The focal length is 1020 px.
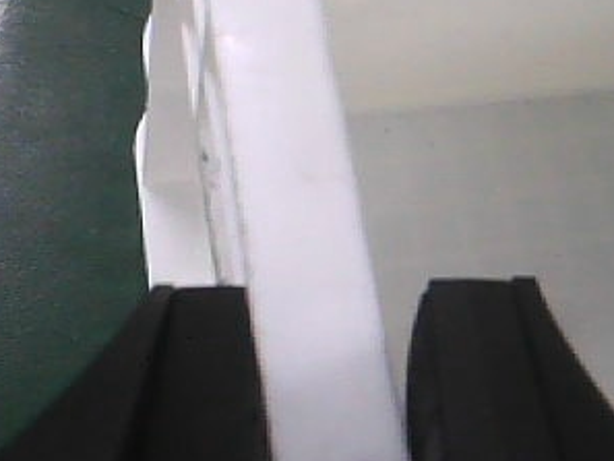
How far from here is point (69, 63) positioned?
39.6 cm

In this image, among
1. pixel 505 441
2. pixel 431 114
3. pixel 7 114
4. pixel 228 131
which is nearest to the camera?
pixel 505 441

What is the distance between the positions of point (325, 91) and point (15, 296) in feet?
0.92

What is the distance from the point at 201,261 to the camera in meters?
0.35

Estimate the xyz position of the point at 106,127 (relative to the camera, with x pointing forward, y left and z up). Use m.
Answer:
(0.389, 0.076, 0.039)

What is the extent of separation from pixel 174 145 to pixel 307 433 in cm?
21.5

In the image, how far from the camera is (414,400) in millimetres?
100

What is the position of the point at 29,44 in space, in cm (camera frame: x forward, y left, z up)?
(39.6, 10.7, 7.2)

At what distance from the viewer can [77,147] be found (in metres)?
0.39

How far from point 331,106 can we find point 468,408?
0.04 m

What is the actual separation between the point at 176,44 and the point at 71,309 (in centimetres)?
15.4

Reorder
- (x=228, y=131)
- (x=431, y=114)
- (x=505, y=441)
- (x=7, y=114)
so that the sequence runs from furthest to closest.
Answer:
(x=7, y=114), (x=431, y=114), (x=228, y=131), (x=505, y=441)

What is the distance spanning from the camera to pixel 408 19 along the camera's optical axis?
0.929ft

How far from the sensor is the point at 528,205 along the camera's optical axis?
0.37 meters

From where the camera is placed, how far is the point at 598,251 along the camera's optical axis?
1.210 ft

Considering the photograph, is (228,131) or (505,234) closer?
(228,131)

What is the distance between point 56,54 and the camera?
0.40 metres

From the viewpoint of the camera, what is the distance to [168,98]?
0.904 feet

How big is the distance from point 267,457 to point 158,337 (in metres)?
0.02

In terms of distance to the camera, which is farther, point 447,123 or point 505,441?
point 447,123

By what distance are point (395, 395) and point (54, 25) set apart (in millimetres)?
329

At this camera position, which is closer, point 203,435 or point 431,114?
point 203,435

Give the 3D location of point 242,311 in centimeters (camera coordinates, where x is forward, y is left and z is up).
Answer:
(10.6, 0.6, -0.8)
